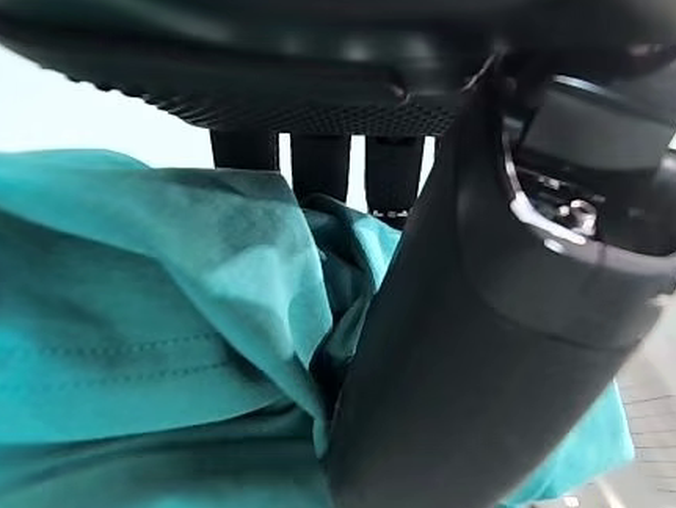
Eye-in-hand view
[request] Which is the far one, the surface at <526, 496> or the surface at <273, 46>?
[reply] The surface at <526, 496>.
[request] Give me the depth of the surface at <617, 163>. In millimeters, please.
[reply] Approx. 63 mm.
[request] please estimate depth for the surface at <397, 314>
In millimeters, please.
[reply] Approx. 76 mm.
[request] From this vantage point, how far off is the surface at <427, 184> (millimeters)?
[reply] Approx. 71 mm.
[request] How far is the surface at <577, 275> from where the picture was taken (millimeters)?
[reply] Approx. 59 mm.
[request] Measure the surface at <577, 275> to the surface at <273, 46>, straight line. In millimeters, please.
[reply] Approx. 49 mm.
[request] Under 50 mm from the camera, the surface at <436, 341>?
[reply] Nope.
